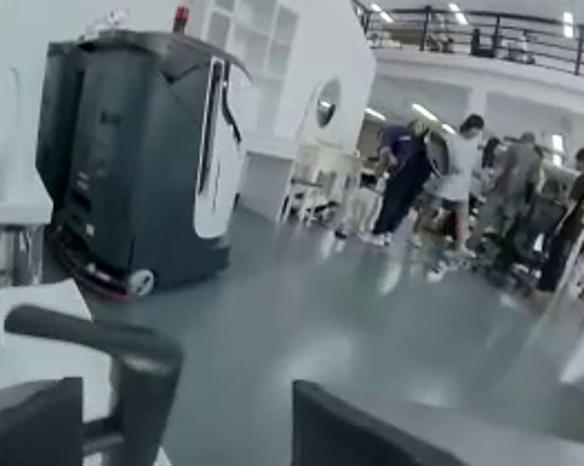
(1) quick q: the point at (256, 9) farther from cam than the point at (98, 147)?
Solution: Yes
(2) quick q: the point at (249, 218) farther from cam than the point at (101, 200)?
Solution: Yes
(3) quick q: the point at (480, 278) farther from cam than the point at (169, 205)?
Solution: Yes
(4) Tell me the distance from the viewpoint to the point at (436, 165). I need it in m. Tell me briefly.
Solution: Depth: 3.49 m.
(5) What's the length of the vector from the point at (169, 205) to the point at (98, 147)? I need it in m. Tell me briefly.
Solution: About 0.38 m.
